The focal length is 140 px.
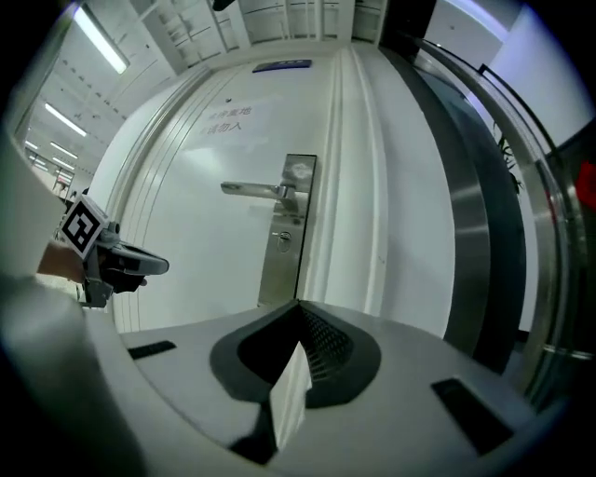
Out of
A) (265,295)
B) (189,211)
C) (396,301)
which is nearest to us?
(396,301)

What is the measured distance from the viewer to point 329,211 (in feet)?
0.761

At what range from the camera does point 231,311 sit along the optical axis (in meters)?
0.249

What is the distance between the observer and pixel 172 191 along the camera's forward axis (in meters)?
0.322

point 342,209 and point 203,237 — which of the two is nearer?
point 342,209

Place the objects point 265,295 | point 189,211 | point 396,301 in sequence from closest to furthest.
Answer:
point 396,301 < point 265,295 < point 189,211

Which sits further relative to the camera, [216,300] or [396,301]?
[216,300]

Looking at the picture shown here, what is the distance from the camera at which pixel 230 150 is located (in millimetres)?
324

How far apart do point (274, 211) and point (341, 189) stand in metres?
0.132

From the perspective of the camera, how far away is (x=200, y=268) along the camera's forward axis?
0.272 metres

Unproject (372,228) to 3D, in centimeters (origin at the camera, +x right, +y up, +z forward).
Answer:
(11.1, 0.8, 19.9)

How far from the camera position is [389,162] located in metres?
0.229

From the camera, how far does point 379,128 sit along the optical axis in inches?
9.18

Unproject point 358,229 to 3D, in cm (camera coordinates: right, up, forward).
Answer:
(9.1, 0.7, 20.6)

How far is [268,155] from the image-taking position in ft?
1.003

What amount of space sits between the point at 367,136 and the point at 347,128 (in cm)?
5.0

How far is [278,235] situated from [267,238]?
26 mm

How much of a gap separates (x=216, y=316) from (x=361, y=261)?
30.5cm

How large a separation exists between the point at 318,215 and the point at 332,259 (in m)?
0.078

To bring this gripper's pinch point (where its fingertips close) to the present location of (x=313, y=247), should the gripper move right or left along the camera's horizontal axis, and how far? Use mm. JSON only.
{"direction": "right", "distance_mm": 30}

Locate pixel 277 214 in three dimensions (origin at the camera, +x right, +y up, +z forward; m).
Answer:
(-0.043, 0.037, 0.266)

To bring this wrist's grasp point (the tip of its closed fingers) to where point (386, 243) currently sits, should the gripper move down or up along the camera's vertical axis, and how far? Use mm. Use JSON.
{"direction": "up", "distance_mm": 39}

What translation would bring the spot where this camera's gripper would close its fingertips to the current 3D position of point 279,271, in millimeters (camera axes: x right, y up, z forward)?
(-29, -14, 141)

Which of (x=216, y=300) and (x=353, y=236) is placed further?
(x=216, y=300)

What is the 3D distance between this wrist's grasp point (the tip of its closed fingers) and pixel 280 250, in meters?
0.151

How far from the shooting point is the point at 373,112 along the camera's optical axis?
9.59 inches

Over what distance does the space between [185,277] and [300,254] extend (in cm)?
27.8
